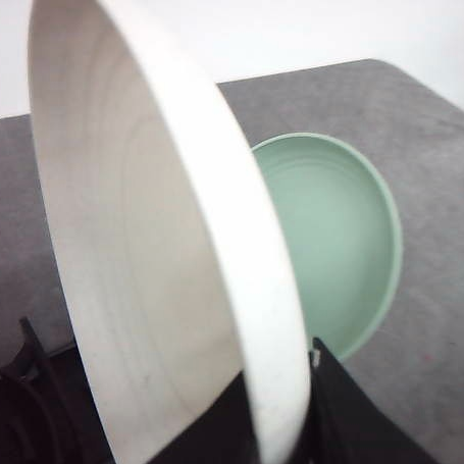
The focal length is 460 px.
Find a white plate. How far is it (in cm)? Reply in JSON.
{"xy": [174, 269], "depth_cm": 16.9}
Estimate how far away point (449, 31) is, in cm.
104.4
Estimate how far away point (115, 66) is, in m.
0.143
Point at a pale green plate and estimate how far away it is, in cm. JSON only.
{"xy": [336, 208], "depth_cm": 39.1}
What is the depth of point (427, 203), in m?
0.649
